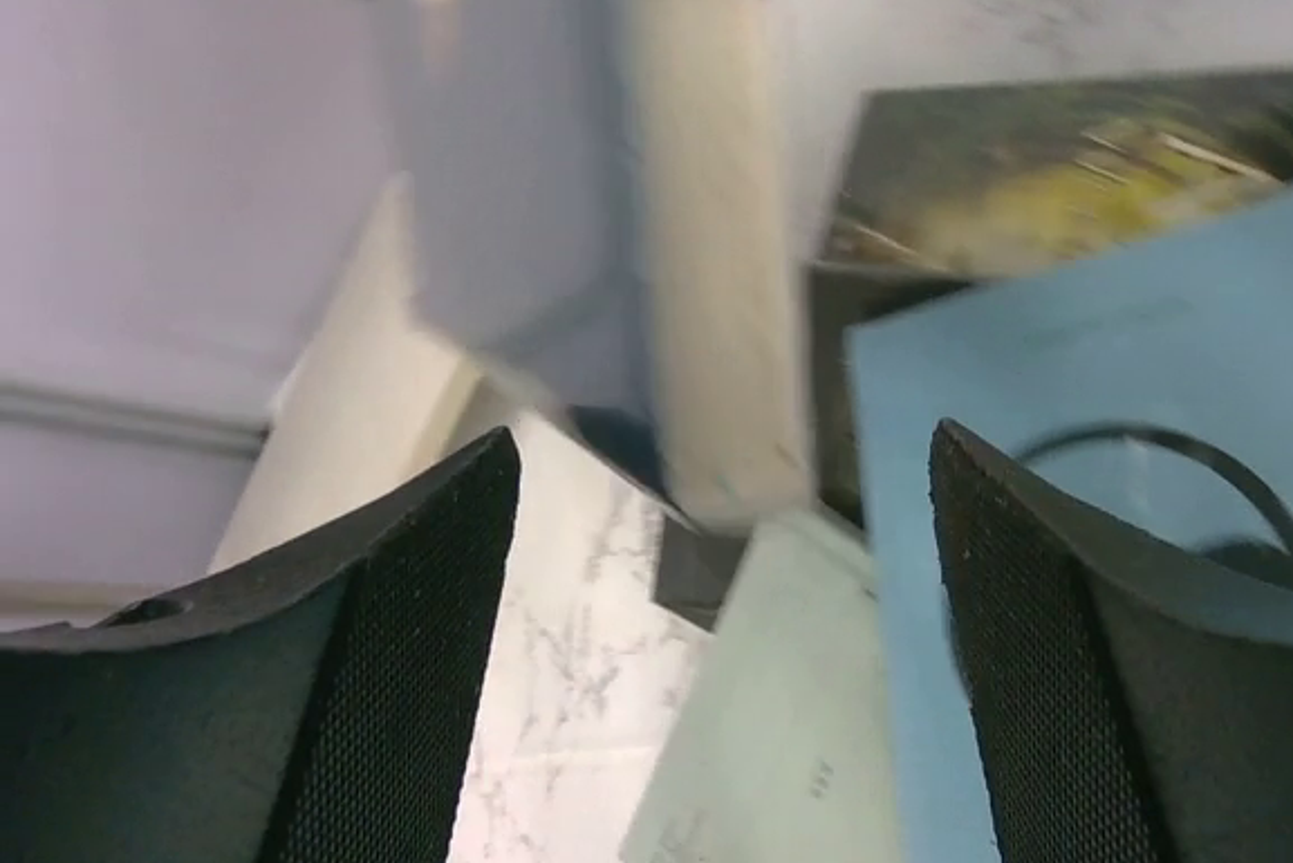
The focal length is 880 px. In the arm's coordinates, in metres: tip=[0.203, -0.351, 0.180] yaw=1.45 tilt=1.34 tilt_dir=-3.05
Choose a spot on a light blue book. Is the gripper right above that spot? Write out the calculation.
Light blue book: at (1258, 341)
Going straight down, the gripper lands at: (1106, 549)
Error right in the image ≈ 0.064 m
Error up in the image ≈ 0.034 m
Image right, in the arm's axes = (cos(yaw), sin(yaw)) = (cos(1.45), sin(1.45)) = (0.121, 0.993)
Image up, in the arm's axes = (-sin(yaw), cos(yaw)) = (-0.993, 0.121)
Move = error right * image right + error up * image up = 0.064 * (0.121, 0.993) + 0.034 * (-0.993, 0.121) = (-0.026, 0.068) m
New position = tip + move = (0.203, -0.351) + (-0.026, 0.068) = (0.177, -0.283) m
Length of the move = sqrt((-0.026)^2 + 0.068^2) = 0.073 m
Lined up (within 0.02 m)? 0.073 >= 0.02, so no
